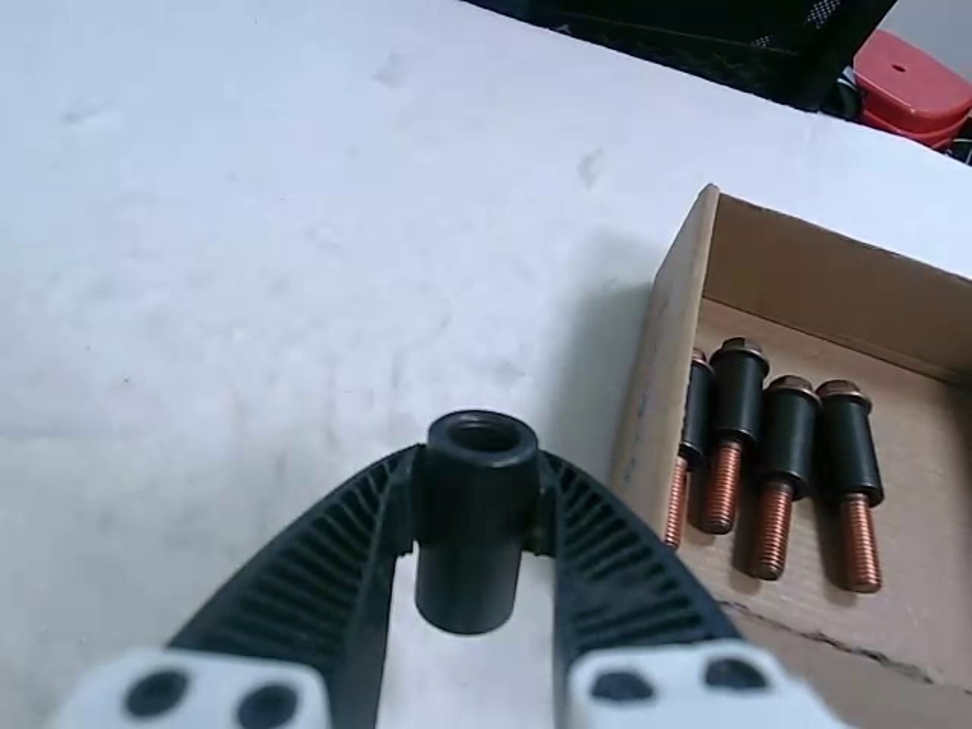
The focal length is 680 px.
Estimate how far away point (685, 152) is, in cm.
35.9
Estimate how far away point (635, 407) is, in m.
0.22
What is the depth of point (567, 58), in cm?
39.9
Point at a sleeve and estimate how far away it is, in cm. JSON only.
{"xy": [474, 524], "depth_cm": 12.3}
